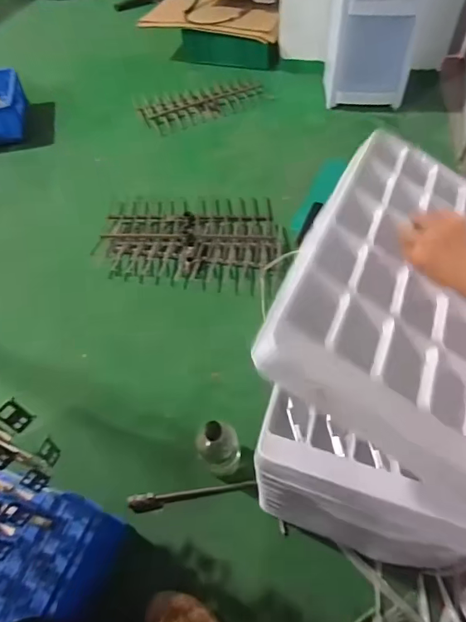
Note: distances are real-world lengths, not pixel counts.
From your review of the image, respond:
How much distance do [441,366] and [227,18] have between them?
1669mm

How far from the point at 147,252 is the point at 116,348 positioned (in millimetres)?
292

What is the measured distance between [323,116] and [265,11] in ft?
1.525

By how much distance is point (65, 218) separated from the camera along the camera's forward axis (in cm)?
141.5

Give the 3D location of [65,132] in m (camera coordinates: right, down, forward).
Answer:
(-0.595, -0.642, 1.483)

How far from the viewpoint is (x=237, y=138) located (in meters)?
1.620

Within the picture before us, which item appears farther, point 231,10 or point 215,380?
point 231,10

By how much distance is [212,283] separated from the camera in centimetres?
114.6

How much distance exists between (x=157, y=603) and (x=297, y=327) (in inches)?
23.56

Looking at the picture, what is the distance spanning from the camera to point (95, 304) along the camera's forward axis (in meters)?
1.459

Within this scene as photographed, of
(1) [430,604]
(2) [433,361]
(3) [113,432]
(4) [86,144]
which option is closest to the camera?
(2) [433,361]

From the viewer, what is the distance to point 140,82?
1.656 meters

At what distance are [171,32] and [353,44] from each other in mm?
844

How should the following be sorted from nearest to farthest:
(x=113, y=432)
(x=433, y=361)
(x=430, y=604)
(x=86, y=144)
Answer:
(x=433, y=361) → (x=430, y=604) → (x=113, y=432) → (x=86, y=144)

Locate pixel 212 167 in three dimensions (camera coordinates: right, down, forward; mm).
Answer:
(-81, -569, 1627)

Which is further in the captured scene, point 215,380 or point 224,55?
point 224,55

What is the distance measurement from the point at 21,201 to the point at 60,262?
0.715 feet

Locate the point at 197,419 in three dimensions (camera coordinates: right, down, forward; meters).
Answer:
(-0.073, 0.223, 0.956)

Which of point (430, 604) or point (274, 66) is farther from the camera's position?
point (274, 66)

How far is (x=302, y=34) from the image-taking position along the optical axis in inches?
61.20

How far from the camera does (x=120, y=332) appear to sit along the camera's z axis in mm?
1039

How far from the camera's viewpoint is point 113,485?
86.2 centimetres

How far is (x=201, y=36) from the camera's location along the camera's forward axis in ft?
5.375
